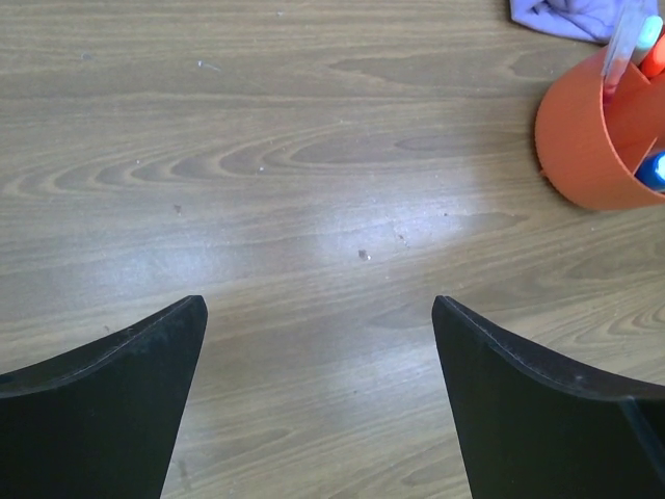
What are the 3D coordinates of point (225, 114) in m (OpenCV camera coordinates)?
(-0.086, -0.110, 0.319)

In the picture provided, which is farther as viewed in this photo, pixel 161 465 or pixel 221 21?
pixel 221 21

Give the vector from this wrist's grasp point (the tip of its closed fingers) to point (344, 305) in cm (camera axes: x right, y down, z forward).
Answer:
(1.4, 2.3, 18.6)

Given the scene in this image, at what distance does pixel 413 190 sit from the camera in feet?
1.188

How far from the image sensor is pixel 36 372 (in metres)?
0.081

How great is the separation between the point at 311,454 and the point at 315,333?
0.095m

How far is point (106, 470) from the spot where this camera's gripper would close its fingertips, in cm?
8.1

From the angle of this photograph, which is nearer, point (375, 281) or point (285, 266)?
point (285, 266)

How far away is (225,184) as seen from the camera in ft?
1.034

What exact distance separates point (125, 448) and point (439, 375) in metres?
0.302

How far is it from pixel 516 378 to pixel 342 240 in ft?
0.856

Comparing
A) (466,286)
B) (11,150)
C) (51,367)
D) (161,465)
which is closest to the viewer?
(51,367)

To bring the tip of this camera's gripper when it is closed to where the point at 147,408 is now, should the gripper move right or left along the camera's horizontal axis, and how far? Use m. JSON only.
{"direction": "left", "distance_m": 0.043}

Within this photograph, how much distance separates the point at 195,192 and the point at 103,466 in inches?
9.72

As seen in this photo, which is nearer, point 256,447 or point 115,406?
point 115,406

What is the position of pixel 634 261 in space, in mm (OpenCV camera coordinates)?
(322, 8, 434)

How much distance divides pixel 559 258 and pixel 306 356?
0.890ft

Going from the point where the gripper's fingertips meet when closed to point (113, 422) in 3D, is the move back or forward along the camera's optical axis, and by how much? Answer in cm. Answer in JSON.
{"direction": "back", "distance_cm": 5.9}

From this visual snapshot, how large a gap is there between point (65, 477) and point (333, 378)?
26.4 cm

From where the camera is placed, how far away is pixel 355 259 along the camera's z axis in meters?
0.341

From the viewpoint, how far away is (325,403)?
0.325m

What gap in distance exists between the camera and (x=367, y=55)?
360 mm

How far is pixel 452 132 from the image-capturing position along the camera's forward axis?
14.92 inches

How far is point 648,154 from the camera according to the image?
0.329 metres

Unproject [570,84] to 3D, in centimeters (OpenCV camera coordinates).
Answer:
(20.5, -14.8, 35.1)

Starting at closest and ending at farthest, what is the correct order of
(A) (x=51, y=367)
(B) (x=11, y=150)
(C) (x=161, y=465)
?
(A) (x=51, y=367), (C) (x=161, y=465), (B) (x=11, y=150)

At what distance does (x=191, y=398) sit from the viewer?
296mm
